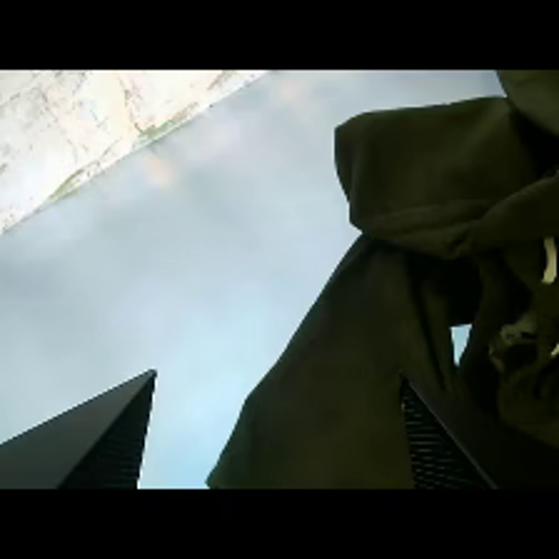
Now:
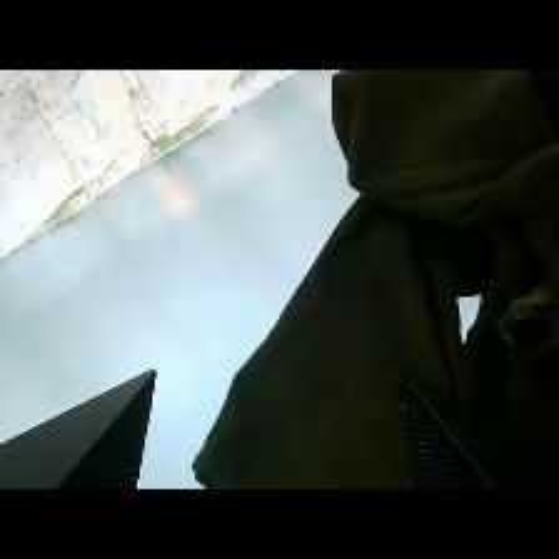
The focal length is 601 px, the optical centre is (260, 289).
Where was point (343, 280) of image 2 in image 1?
[346, 310]
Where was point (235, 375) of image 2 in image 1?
[248, 396]
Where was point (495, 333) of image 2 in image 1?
[486, 359]
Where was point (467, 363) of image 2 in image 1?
[461, 385]
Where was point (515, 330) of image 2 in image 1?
[505, 355]
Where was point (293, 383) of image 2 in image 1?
[300, 403]
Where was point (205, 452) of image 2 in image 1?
[220, 468]
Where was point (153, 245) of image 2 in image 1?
[175, 280]
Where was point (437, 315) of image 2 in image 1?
[433, 341]
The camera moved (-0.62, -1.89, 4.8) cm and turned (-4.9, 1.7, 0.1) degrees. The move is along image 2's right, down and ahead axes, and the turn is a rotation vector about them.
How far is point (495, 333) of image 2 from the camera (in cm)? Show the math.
In image 1: (486, 359)
Lens distortion: small
Corrected for the turn = (486, 359) rotated by (4.9, -1.7, -0.1) degrees = (465, 306)
Shift in x = 465 - 495 = -30 px
Pixels from centre = 465 - 260 = 205 px
Depth = (focal length × move right - pixels from centre × move ahead) / shift = (601 × (-0.62) - 205 × 4.8) / (-30) = (-372.62 - 984) / (-30) = -1356.62 / (-30) = 45.2 cm
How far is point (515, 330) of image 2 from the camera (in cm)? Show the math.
In image 1: (505, 355)
Lens distortion: small
Corrected for the turn = (505, 355) rotated by (4.9, -1.7, -0.1) degrees = (483, 302)
Shift in x = 483 - 515 = -32 px
Pixels from centre = 483 - 260 = 223 px
Depth = (focal length × move right - pixels from centre × move ahead) / shift = (601 × (-0.62) - 223 × 4.8) / (-32) = (-372.62 - 1070.4) / (-32) = -1443.02 / (-32) = 45.1 cm
